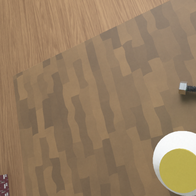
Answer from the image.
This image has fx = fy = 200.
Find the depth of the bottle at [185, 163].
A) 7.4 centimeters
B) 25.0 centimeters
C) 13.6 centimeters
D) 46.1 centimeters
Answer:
C
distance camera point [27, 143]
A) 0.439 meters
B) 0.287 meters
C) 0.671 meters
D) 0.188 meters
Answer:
A
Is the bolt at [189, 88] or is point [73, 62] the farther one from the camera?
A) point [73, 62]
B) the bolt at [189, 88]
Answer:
A
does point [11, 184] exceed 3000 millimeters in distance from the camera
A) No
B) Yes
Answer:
A
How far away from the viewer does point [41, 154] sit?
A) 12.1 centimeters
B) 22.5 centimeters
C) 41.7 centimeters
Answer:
C
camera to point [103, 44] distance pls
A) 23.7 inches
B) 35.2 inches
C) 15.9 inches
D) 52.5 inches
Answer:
C
